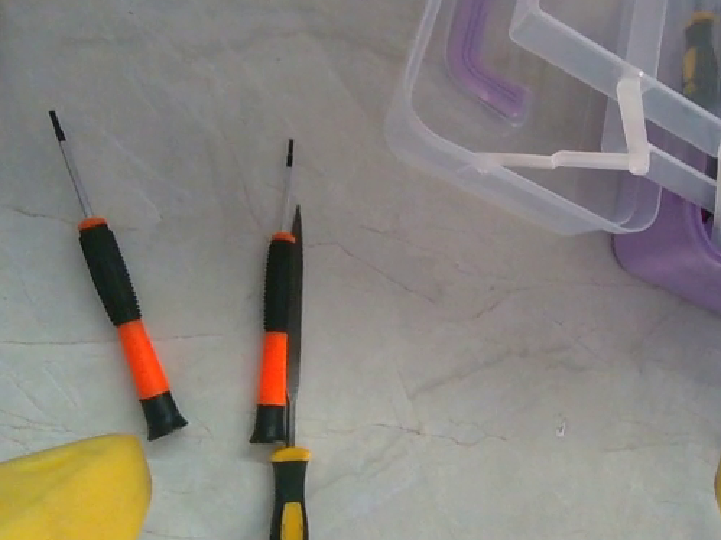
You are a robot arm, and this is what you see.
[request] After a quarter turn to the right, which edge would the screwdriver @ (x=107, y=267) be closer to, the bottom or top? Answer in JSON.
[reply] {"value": "top"}
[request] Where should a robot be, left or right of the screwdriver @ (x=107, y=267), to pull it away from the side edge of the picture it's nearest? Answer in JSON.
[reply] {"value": "right"}
